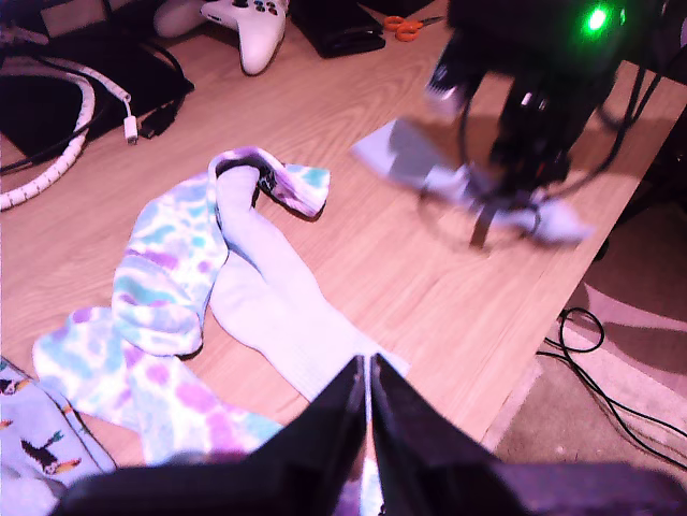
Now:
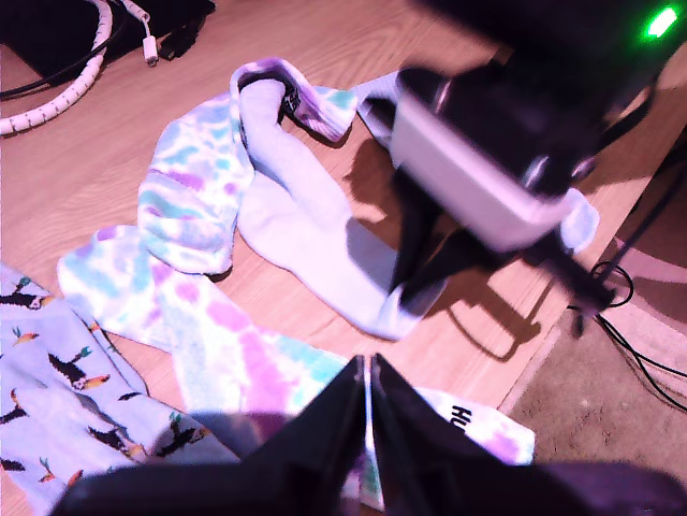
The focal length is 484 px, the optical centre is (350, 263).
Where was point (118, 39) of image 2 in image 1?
[100, 120]
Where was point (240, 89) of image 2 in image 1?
[218, 176]
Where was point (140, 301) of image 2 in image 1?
[112, 382]
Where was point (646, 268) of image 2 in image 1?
[616, 313]
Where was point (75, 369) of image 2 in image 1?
[47, 454]
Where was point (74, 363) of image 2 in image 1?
[46, 448]
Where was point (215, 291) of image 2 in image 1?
[184, 372]
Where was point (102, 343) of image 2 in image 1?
[74, 425]
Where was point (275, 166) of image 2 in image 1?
[248, 249]
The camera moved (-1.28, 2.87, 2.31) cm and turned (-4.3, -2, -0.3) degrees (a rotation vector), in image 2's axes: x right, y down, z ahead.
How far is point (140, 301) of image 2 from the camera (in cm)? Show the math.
Same point in image 1: (112, 382)
Lens distortion: small
Without the rotation = (112, 382) rotated by (4.3, 2, 0.3) degrees = (136, 341)
Parallax in y = 341 − 301 = 40 px
Pixels from centre = 341 − 263 = 78 px
Depth = (focal length × move down − pixels from centre × move ahead) ÷ parallax = (484 × 2.87 − 78 × 2.31) ÷ 40 = (1389.08 − 180.18) ÷ 40 = 1208.9 ÷ 40 = 30.2 cm
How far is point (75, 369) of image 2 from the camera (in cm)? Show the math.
Same point in image 1: (47, 454)
Lens distortion: small
Without the rotation = (47, 454) rotated by (4.3, 2, 0.3) degrees = (77, 408)
Parallax in y = 408 − 369 = 39 px
Pixels from centre = 408 − 263 = 145 px
Depth = (focal length × move down − pixels from centre × move ahead) ÷ parallax = (484 × 2.87 − 145 × 2.31) ÷ 39 = (1389.08 − 334.95) ÷ 39 = 1054.13 ÷ 39 = 27.0 cm
